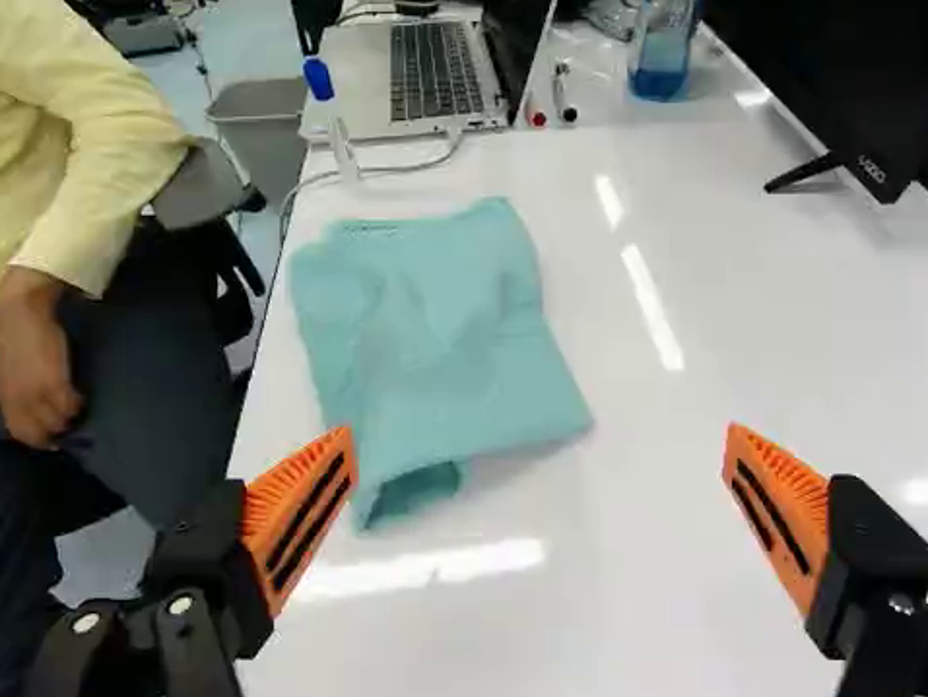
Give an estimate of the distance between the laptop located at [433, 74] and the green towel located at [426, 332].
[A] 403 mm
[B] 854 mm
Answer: A
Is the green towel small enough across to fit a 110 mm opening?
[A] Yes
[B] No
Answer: B
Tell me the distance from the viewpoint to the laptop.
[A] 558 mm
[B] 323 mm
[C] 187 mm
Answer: A
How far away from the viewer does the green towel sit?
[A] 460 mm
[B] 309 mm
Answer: B
